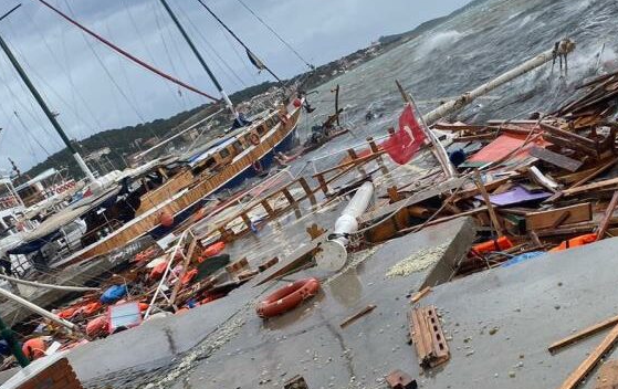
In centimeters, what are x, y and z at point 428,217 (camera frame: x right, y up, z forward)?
(199, -37, 1060)

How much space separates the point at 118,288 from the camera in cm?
1929

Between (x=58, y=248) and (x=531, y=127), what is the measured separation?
2587 centimetres

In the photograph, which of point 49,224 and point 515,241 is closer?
point 515,241

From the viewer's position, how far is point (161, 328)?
9997mm

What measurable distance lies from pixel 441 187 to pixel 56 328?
432 inches

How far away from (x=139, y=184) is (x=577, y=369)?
3206cm

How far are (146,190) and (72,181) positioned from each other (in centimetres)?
3105

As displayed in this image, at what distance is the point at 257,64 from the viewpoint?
4009 cm

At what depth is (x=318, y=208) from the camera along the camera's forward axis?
16.2 metres

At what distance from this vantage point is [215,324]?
9.05 meters

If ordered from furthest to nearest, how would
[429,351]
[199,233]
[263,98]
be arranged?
[263,98] → [199,233] → [429,351]

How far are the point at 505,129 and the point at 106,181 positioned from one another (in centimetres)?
2540

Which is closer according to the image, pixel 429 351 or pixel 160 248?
pixel 429 351

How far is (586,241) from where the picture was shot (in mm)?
7267

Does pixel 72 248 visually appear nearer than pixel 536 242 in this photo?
No

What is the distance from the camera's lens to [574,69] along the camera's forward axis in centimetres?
2101

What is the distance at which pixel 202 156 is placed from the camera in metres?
34.3

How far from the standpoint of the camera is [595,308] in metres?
4.69

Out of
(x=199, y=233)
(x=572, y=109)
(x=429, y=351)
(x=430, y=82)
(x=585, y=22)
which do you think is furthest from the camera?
(x=430, y=82)

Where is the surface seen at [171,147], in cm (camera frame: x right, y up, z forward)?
(-1116, 404, 5589)

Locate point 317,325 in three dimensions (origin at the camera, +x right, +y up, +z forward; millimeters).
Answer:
(121, -1387, 7092)

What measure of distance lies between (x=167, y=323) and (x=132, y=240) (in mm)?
18811
